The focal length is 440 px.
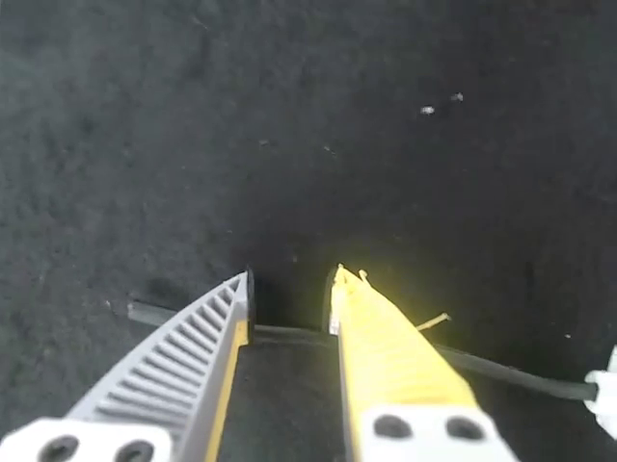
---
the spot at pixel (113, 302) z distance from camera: 4.6 inches
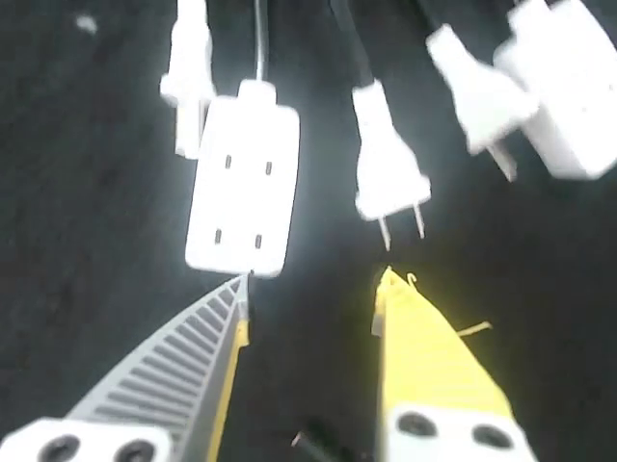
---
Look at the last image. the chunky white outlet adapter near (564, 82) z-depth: 5.3 inches
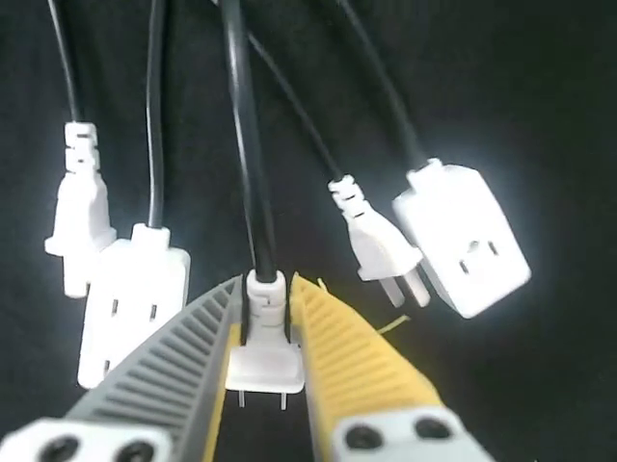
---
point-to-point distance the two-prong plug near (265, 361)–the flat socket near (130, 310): 1.7 inches
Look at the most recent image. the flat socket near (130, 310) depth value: 5.2 inches
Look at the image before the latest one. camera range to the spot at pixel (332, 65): 5.4 inches
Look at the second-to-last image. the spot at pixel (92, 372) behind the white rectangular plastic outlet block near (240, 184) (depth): 0.8 inches
